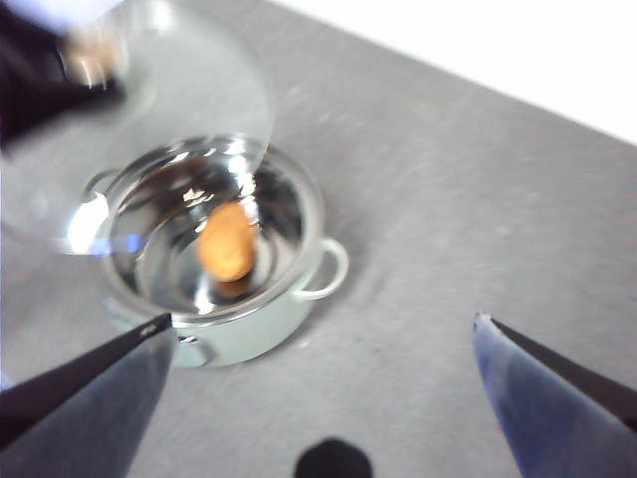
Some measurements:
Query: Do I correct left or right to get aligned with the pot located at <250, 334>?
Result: left
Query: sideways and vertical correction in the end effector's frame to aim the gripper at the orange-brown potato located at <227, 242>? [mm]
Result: 107 to the left, 109 down
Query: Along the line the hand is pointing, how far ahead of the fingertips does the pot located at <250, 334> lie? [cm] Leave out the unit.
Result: 27.0
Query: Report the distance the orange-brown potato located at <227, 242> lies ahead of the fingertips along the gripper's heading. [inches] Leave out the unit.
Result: 13.2
